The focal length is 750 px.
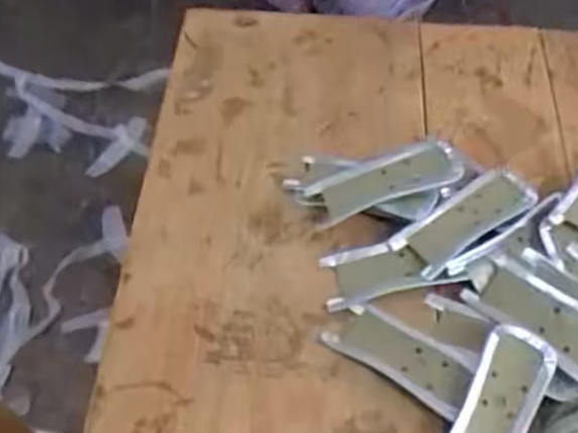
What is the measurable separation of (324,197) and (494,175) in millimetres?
137

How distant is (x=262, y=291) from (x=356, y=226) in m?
0.090

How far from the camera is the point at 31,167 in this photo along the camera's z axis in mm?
1538

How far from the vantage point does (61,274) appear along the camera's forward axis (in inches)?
54.92

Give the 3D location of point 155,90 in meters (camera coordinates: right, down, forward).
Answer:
(-0.284, -0.269, 1.601)

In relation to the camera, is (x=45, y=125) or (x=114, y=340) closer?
(x=114, y=340)

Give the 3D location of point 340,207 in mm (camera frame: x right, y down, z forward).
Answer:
(40, -7, 575)

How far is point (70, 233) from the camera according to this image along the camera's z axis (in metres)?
1.448

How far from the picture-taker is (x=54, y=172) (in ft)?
5.039

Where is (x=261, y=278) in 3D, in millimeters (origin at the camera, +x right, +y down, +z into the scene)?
(-20, 46, 555)

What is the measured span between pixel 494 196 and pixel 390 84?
0.172 metres

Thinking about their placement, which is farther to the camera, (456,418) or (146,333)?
(146,333)

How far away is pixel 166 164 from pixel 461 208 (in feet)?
0.784

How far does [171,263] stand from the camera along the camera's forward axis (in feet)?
1.851

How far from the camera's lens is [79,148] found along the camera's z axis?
1.556m

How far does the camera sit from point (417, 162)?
0.568 metres

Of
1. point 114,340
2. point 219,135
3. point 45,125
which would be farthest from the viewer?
point 45,125

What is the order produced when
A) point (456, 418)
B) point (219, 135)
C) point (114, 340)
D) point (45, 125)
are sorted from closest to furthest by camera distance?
point (456, 418) → point (114, 340) → point (219, 135) → point (45, 125)

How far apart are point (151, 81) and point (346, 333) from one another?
3.972 feet

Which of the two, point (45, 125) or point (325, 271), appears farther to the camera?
point (45, 125)

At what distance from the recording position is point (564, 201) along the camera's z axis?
1.827 feet

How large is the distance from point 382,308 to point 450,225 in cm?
8.6

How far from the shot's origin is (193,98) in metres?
0.667
